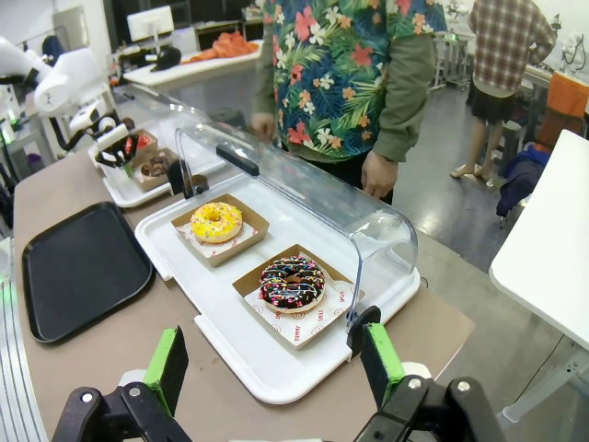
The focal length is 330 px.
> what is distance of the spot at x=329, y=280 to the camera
48.7 cm
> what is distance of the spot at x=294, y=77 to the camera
74.7 cm
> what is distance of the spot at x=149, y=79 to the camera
169.8 cm
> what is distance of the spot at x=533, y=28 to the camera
119.2 cm
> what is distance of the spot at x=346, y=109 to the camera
71.8 cm
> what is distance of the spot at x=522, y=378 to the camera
104.4 cm
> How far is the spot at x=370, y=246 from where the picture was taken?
33.9 cm
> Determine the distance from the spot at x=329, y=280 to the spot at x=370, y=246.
16.1 cm
